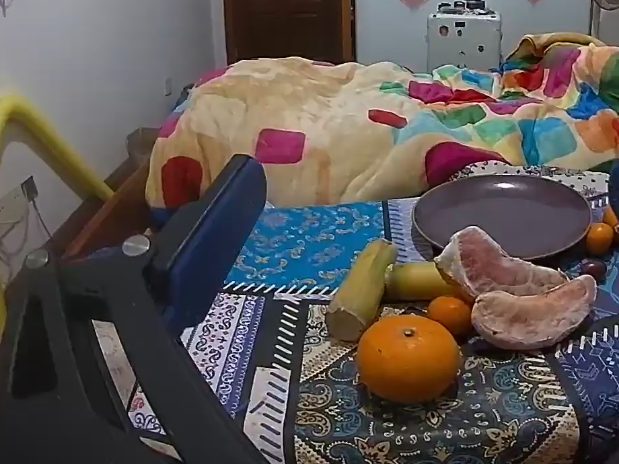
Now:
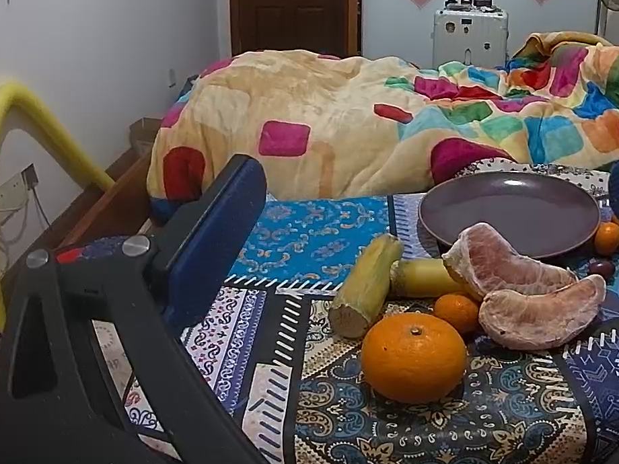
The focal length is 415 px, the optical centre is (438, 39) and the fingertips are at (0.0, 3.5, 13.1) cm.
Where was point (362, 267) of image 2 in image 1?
[357, 271]
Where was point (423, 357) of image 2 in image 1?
[416, 358]
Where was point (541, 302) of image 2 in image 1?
[532, 302]
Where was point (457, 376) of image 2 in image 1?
[450, 376]
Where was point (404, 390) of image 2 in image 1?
[398, 390]
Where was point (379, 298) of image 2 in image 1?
[374, 301]
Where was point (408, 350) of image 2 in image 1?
[401, 351]
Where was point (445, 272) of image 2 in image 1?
[438, 275]
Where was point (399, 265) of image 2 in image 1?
[393, 269]
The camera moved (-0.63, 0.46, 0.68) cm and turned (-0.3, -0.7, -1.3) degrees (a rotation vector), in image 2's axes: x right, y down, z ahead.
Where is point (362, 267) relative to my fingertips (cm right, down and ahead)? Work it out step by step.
Same point in image 1: (357, 271)
Lens distortion: too large to triangulate
Estimated depth ≈ 29.6 cm
Right of the camera ≈ -6.1 cm
Down from the camera ≈ 18.5 cm
From the fingertips = (right, down, depth) − fingertips = (-6.1, 18.5, 29.6) − (0.0, 3.5, 13.1) = (-6.1, 15.0, 16.5) cm
Would closing now pinch that exact spot? no
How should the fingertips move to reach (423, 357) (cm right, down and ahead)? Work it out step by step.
Same point in image 1: (416, 358)
Lens distortion: too large to triangulate
Estimated depth ≈ 18.6 cm
Right of the camera ≈ -0.8 cm
Down from the camera ≈ 18.2 cm
From the fingertips = (right, down, depth) − fingertips = (-0.8, 18.2, 18.6) − (0.0, 3.5, 13.1) = (-0.8, 14.7, 5.5) cm
Would closing now pinch that exact spot? no
